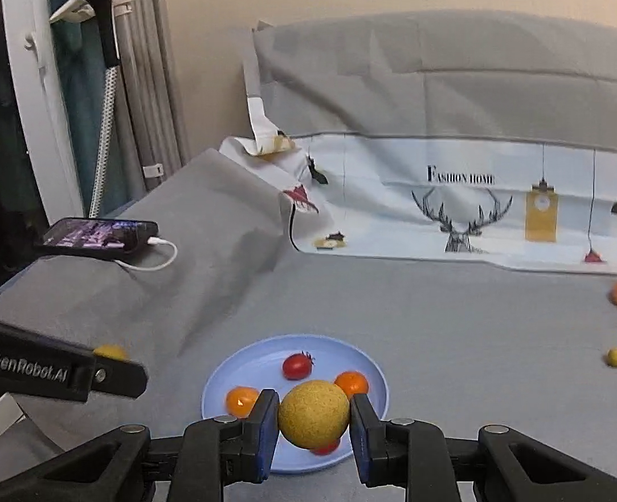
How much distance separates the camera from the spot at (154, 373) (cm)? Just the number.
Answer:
44.6
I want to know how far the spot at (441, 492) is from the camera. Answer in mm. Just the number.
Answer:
62
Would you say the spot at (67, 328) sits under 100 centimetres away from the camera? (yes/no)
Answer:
yes
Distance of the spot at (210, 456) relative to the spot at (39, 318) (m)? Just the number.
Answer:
0.392
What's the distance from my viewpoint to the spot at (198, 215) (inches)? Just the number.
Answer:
23.2
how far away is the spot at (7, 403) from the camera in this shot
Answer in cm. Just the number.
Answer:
95.6
